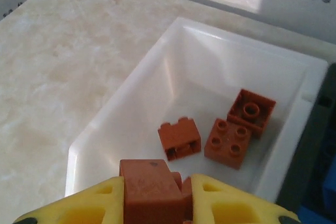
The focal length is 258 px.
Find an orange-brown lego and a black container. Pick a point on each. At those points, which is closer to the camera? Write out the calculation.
Orange-brown lego: pixel (150, 192), depth ≈ 7.9 cm
Black container: pixel (335, 104), depth ≈ 15.8 cm
Comparison: 7.9 < 15.8
Closer: orange-brown lego
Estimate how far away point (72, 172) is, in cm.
17.4
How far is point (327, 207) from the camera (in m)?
0.164
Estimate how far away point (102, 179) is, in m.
0.202
